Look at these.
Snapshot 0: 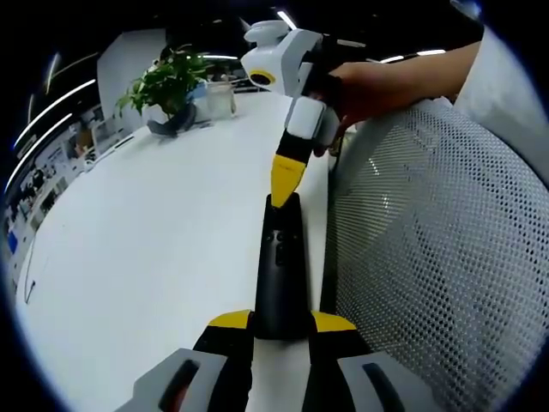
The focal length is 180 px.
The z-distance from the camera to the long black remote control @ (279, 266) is 0.132 m.
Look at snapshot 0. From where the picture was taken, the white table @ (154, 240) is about 0.169 m away.
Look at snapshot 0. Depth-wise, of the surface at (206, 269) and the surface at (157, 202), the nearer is the surface at (206, 269).
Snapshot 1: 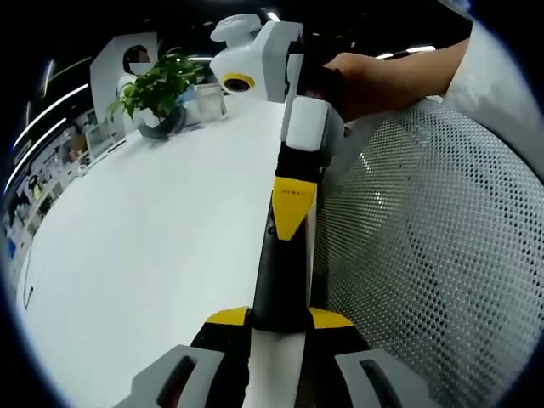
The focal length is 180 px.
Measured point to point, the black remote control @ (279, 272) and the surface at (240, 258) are 0.058 m apart.
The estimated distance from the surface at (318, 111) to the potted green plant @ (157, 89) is 0.625 m.
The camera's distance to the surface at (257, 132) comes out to 0.393 m.
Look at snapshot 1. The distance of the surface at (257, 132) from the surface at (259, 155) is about 0.139 m.
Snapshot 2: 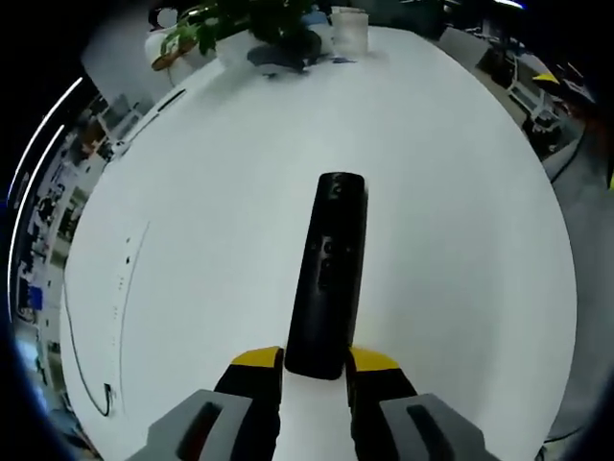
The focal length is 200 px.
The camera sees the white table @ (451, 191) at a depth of 0.158 m.
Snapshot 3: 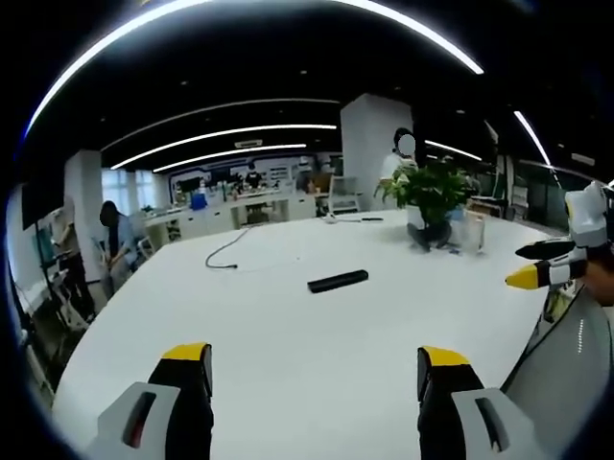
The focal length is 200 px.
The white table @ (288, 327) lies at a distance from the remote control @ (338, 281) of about 0.174 m.
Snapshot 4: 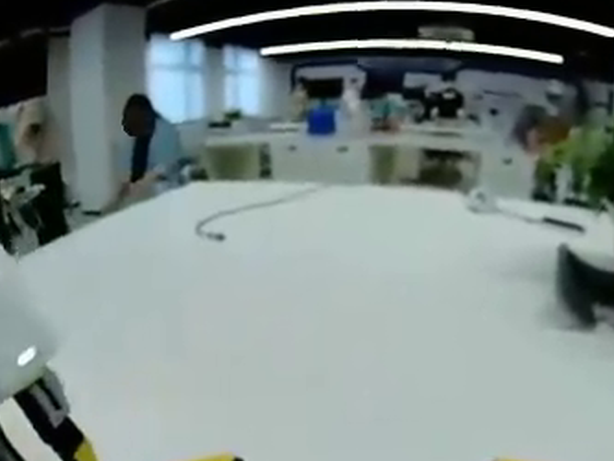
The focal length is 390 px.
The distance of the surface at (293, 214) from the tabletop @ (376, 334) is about 0.511 m.
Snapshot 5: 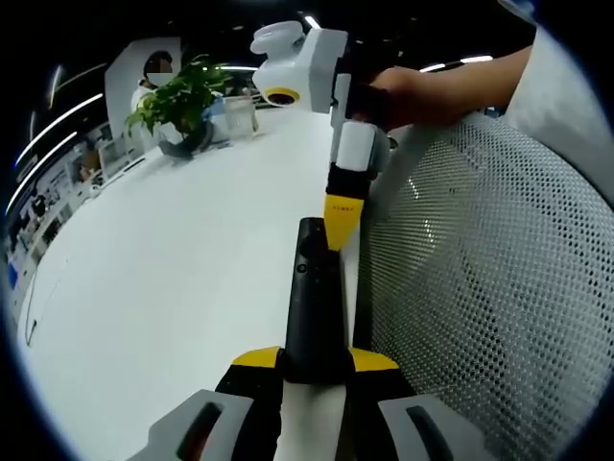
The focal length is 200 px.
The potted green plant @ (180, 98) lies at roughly 0.364 m from the camera.
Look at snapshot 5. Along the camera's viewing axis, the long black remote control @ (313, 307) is 0.120 m out.
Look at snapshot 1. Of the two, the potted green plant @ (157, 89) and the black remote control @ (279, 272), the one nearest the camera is the black remote control.
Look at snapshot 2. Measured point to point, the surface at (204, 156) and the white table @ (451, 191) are 0.292 m apart.
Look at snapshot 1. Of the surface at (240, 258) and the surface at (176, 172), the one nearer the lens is the surface at (240, 258).
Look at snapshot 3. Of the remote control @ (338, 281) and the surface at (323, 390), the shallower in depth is the surface at (323, 390).
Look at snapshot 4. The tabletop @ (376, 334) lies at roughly 0.412 m from the camera.
